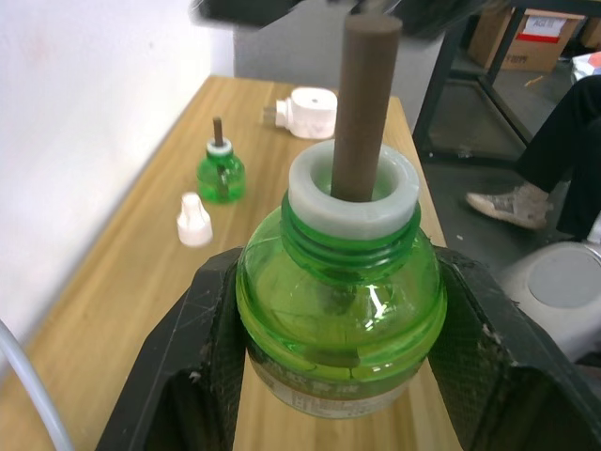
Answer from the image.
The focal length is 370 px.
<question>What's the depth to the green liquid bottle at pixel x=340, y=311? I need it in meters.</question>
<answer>Its depth is about 0.065 meters.</answer>
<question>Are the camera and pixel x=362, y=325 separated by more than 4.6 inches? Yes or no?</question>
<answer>No</answer>
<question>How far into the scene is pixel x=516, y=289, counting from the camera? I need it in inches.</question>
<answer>Approximately 13.6 inches.</answer>
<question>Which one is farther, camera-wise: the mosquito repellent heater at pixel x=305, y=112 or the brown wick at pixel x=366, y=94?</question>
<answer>It's the mosquito repellent heater.</answer>
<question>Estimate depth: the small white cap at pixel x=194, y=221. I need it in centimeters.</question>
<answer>About 28.3 centimeters.</answer>
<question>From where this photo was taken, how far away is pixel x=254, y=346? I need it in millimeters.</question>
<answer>Around 71 millimeters.</answer>
